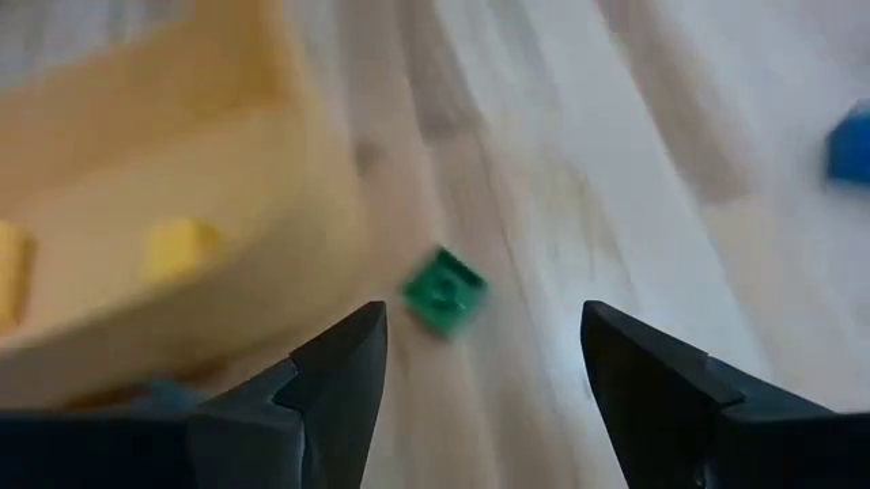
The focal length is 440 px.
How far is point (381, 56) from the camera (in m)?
0.320
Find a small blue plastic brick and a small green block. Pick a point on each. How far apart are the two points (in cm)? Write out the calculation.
Small blue plastic brick: at (850, 136), depth ≈ 22.9 cm
Small green block: at (445, 291), depth ≈ 22.4 cm
Offset across the image ≈ 22.8 cm
Depth offset = 22.9 - 22.4 = 0.5 cm
Distance = √(offset across the image² + depth offset²) = √(22.8² + 0.5²) = 22.8 cm
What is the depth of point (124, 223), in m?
0.289
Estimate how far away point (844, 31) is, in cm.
27.8
